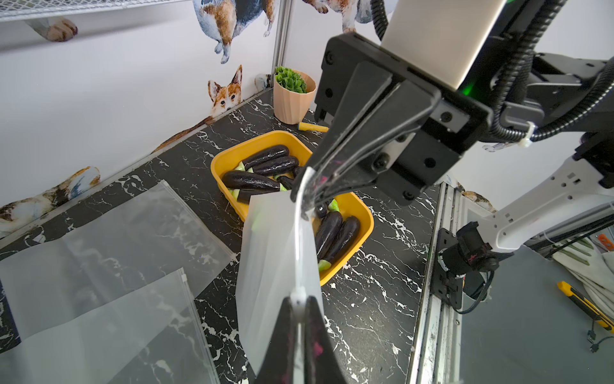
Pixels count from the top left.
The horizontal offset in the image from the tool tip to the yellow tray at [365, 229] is 0.15 m right.
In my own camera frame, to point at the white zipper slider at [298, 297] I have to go up.
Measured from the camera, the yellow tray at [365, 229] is 0.49 m away.
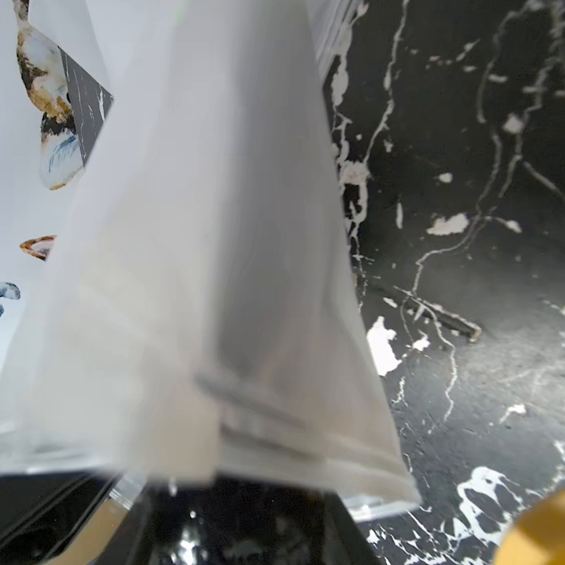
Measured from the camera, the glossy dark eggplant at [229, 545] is 0.07 m away.
